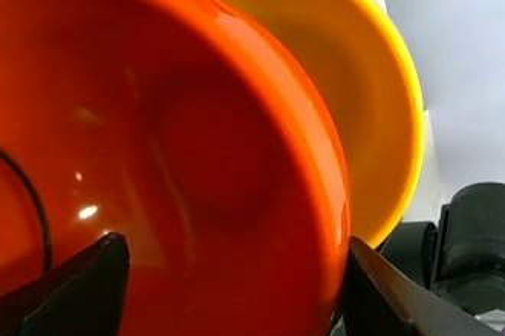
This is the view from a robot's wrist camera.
[INFO] approach-axis distance from the fingertips to the yellow bowl near (323, 17) (centimetres): 6.9
[INFO] the yellow bowl near (323, 17) lateral position vs fingertips (centimetres; use signs: + is right): 2.6
[INFO] the red-orange bowl near (159, 121) lateral position vs fingertips (centimetres; use signs: + is right): -2.0
[INFO] the red-orange bowl near (159, 121) distance from lens (centimetres): 16.4
